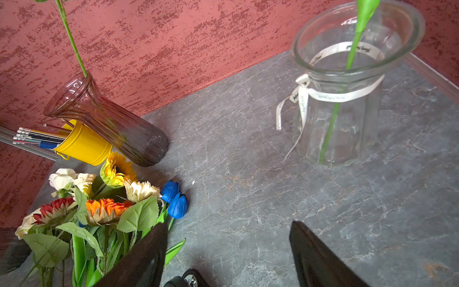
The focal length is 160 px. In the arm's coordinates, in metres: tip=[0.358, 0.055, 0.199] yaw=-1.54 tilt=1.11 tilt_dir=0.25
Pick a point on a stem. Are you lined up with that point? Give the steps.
Stem: pixel (357, 36)
Spot straight below the gripper: (278, 249)
Gap right in the picture ~ 0.129 m
Gap up in the picture ~ 0.156 m
Picture right, in the arm's axes = (cos(yaw), sin(yaw)) = (cos(-1.54), sin(-1.54)) = (0.031, -1.000)
Picture up, in the arm's axes = (-sin(yaw), cos(yaw)) = (1.000, 0.031)
Move = gap right * picture right + gap up * picture up = 0.129 * (0.031, -1.000) + 0.156 * (1.000, 0.031) = (0.160, -0.124) m
Goal = tip + move = (0.358, 0.055) + (0.160, -0.124) = (0.518, -0.069) m
Distance to move = sqrt(0.160**2 + (-0.124)**2) = 0.202 m
Lined up (within 0.02 m)? 0.202 >= 0.02, so no
